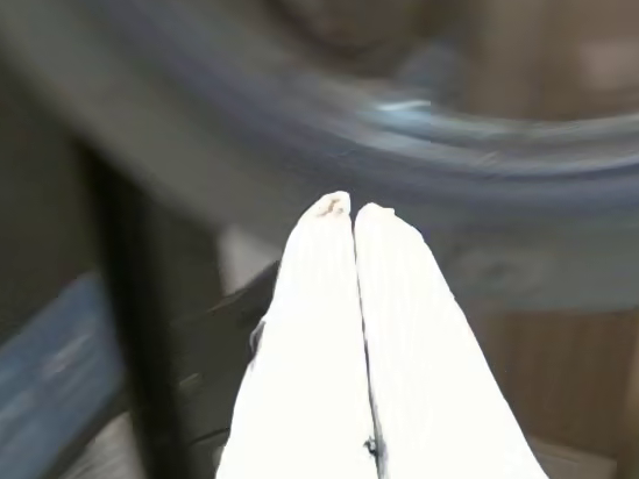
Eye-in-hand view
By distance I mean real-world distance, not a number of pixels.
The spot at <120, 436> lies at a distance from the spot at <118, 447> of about 0.8 cm.
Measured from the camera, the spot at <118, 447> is 57.6 cm away.
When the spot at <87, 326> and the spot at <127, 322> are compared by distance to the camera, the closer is the spot at <87, 326>.
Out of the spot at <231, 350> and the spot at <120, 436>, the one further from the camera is the spot at <231, 350>.
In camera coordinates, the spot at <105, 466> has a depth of 55.9 cm.
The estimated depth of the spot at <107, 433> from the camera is 55.9 cm.
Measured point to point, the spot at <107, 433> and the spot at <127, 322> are 9.9 cm apart.
